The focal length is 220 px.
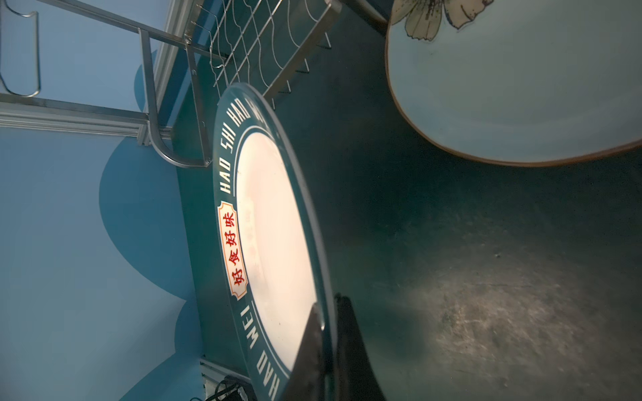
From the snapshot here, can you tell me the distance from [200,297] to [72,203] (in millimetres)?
419

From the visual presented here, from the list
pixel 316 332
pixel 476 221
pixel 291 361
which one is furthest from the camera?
pixel 476 221

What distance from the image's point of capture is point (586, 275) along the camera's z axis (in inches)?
5.62

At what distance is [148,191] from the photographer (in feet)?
2.421

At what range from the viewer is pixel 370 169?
0.247 m

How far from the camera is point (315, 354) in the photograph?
0.068 m

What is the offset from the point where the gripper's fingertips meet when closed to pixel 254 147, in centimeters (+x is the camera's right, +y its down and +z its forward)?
(-4.7, -7.7, 6.0)

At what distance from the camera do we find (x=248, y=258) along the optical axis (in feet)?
0.673

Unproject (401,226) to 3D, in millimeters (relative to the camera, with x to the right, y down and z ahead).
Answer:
(80, 35, 225)

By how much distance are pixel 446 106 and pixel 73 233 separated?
34.89 inches

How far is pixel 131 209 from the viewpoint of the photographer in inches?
27.38

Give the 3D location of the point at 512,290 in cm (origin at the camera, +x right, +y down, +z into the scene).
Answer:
(14.2, 7.0, 16.7)

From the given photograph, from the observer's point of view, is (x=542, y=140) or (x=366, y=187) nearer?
(x=542, y=140)

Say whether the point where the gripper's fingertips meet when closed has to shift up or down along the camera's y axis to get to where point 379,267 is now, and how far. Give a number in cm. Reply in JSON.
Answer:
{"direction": "down", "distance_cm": 2.9}

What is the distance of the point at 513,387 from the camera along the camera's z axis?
171 millimetres

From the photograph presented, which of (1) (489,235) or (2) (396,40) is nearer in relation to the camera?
(1) (489,235)

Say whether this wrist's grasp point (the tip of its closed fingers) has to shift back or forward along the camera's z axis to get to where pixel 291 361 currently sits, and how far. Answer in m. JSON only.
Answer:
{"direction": "forward", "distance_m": 0.038}

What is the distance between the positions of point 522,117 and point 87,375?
0.930m

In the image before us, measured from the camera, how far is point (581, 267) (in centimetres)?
14.4

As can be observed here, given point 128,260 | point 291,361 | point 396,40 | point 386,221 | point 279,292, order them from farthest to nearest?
point 128,260
point 386,221
point 396,40
point 279,292
point 291,361

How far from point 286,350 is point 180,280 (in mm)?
746

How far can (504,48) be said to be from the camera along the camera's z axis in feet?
0.534

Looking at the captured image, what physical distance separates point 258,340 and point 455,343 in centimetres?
16.8

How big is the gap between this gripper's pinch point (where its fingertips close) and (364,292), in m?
0.183

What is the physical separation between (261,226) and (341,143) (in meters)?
0.142

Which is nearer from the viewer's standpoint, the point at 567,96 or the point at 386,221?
the point at 567,96

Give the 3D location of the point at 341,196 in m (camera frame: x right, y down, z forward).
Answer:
(0.024, 0.009, 0.278)
